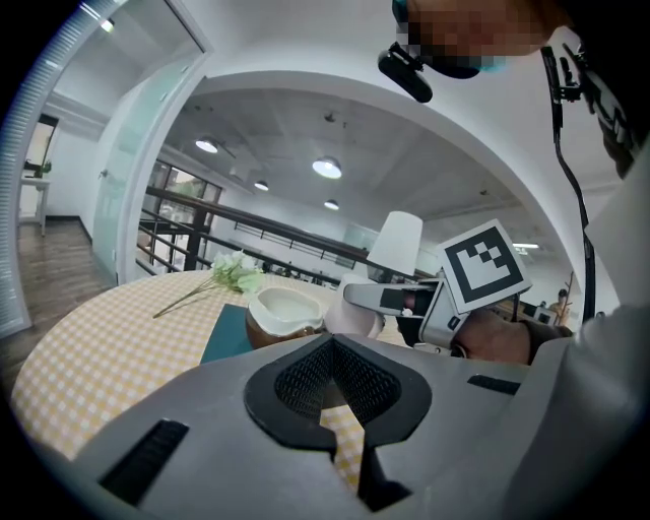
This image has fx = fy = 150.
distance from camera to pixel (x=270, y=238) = 5.35 meters
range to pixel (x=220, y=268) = 0.38 meters
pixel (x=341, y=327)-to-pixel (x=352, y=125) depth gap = 2.16 meters
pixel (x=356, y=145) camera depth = 2.88 meters
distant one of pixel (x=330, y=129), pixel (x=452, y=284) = pixel (x=330, y=129)
